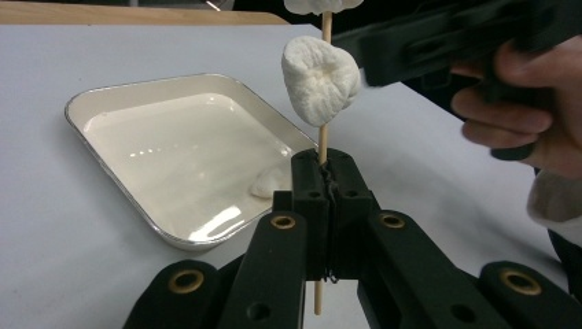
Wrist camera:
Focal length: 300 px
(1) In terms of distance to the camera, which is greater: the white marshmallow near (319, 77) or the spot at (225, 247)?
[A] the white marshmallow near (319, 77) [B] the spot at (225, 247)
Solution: [B]
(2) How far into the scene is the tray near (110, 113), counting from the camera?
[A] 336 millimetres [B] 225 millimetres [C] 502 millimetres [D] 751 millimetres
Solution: [B]
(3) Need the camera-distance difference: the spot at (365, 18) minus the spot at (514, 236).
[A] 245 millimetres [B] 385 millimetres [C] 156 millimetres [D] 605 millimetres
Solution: [D]
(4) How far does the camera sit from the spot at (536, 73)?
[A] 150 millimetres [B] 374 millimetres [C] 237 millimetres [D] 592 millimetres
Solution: [A]
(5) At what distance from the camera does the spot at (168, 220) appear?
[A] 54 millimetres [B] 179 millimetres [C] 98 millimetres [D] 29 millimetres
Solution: [B]
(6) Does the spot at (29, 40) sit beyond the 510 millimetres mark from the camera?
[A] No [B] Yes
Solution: [A]
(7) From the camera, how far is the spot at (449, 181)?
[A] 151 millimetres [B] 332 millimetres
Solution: [B]
